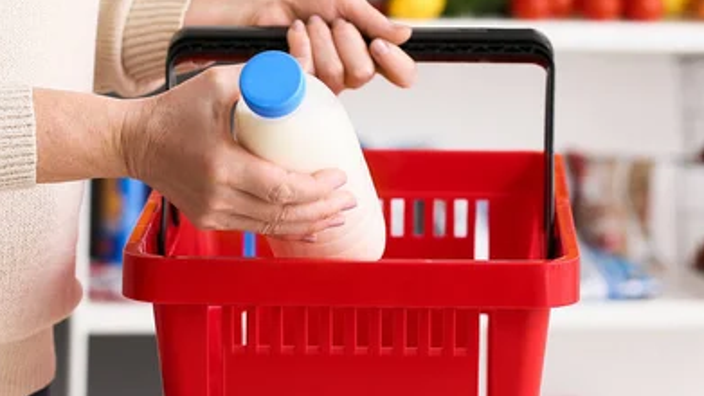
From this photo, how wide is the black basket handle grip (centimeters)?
28 centimetres
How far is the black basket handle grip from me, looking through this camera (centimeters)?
162 centimetres
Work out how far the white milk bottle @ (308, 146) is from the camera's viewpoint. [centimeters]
148 centimetres
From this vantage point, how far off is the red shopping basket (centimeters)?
152 centimetres
